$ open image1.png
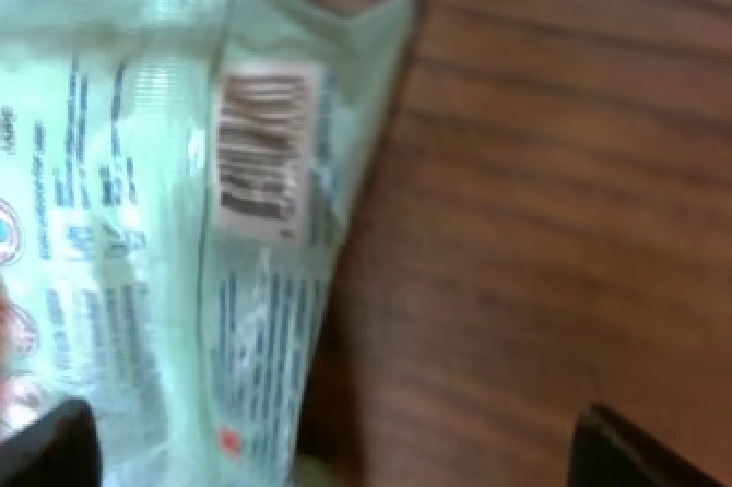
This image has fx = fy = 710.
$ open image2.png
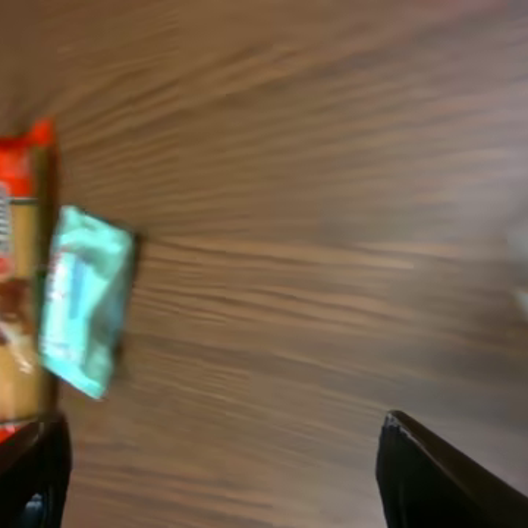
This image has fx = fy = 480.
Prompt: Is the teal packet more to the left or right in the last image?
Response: left

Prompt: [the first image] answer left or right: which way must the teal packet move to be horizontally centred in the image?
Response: right

